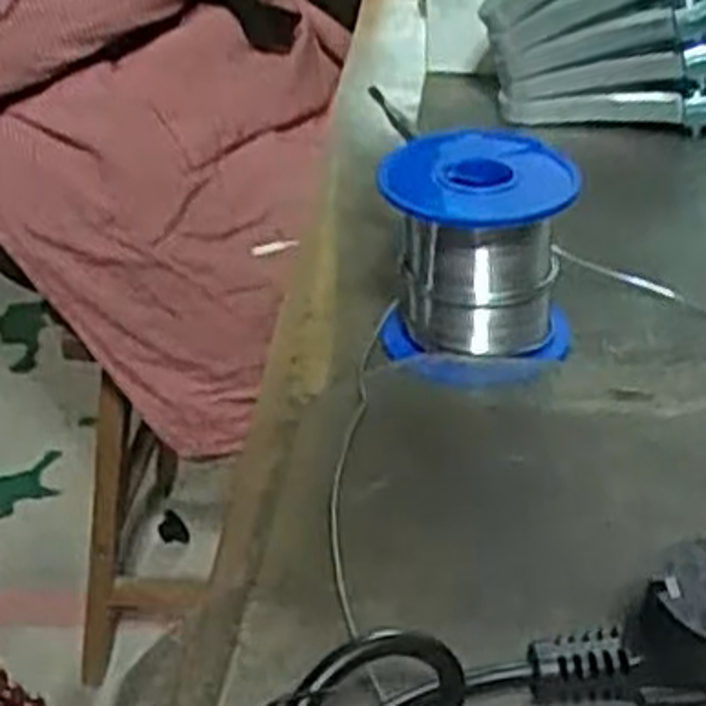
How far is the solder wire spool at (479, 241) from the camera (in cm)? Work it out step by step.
Edge pixels: (479, 128), (479, 383)
Physical span ~ 8.7 cm
Span in pixels = 383 - 128 = 255 px
Focal length ~ 1160 px
Distance = focal length * physical span / span in pixels = 1160 * 8.7 / 255 = 39.6 cm
